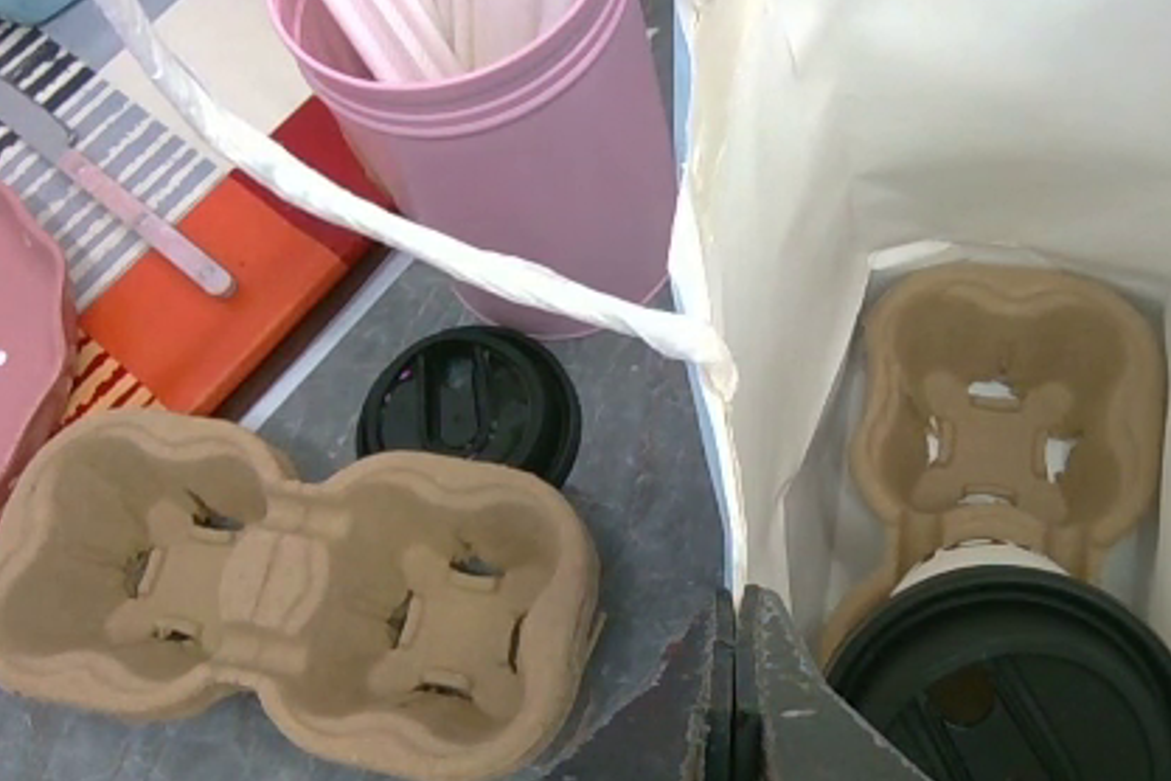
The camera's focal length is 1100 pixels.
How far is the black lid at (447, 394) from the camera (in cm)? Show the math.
True span ≈ 8.4 cm
Edge pixels: (375, 384), (581, 414)
Span in pixels = sqrt((581 - 375)^2 + (414 - 384)^2) = 208 px
Distance from the camera = focal length * true span / span in pixels = 1100 * 8.4 / 208 = 44.4 cm
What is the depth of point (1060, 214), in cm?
34.3
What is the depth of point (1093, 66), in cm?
27.9
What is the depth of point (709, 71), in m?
0.198
